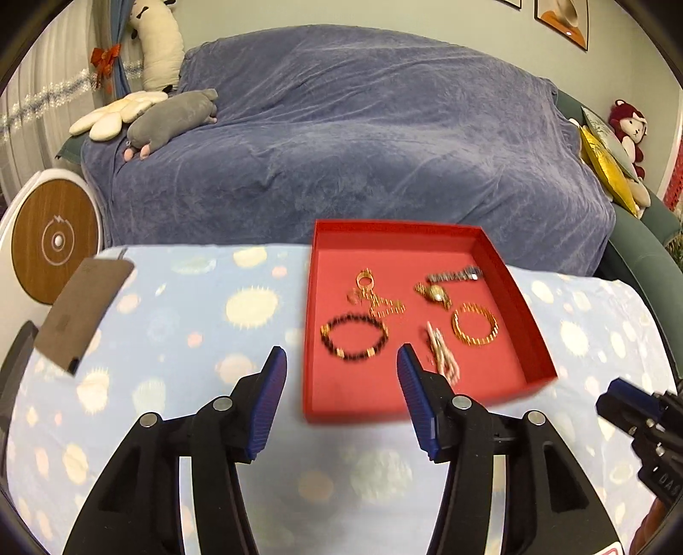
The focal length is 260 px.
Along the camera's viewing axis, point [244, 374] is 23.8 centimetres out.
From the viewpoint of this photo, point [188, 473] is 16.2 centimetres away.
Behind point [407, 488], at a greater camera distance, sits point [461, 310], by 13.0 centimetres.
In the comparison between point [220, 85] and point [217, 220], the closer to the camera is point [217, 220].
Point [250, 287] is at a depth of 31.6 centimetres.
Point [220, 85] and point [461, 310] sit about 140.6 centimetres from each other.
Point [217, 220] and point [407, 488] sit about 85.1 centimetres from each other.
